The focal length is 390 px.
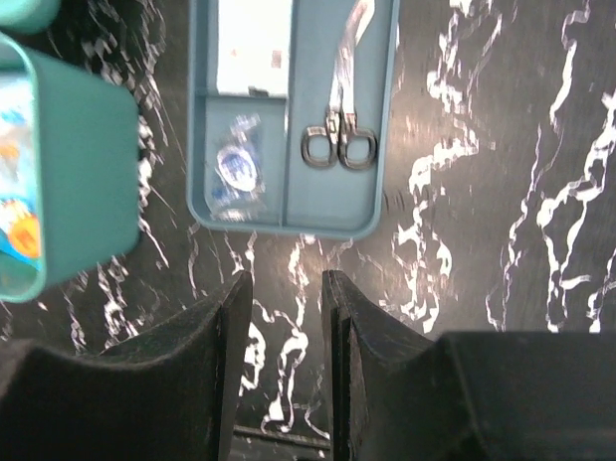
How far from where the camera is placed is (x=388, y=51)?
28.4 centimetres

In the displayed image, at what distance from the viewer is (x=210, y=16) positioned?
0.31 metres

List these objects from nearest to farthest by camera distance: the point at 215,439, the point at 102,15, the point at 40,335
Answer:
the point at 215,439, the point at 102,15, the point at 40,335

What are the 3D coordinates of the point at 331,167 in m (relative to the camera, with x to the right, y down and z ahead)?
(0.020, -0.053, 0.330)

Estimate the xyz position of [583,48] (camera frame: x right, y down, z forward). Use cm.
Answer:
(21.0, -13.9, 29.6)

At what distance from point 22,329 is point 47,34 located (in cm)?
28.4

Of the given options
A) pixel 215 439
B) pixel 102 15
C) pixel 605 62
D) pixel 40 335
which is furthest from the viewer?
pixel 40 335

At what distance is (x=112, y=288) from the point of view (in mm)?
373

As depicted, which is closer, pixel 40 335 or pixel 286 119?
pixel 286 119

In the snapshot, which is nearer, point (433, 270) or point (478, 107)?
point (478, 107)

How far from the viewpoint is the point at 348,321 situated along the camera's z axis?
91 mm

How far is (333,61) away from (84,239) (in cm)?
23.4

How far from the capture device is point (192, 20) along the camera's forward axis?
297 mm

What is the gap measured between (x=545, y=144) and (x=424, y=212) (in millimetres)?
108

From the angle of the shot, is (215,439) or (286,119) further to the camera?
(286,119)

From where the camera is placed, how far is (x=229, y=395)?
10.2 centimetres

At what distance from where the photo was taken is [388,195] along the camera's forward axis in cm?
33.0

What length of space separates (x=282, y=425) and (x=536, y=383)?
0.39 metres

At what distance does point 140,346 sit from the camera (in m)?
0.07

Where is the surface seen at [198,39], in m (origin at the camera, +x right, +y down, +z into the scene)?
(-0.086, -0.150, 0.304)

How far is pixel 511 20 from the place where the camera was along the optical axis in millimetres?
298

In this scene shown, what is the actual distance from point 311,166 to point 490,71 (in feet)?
0.52

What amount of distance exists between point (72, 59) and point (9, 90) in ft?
0.28
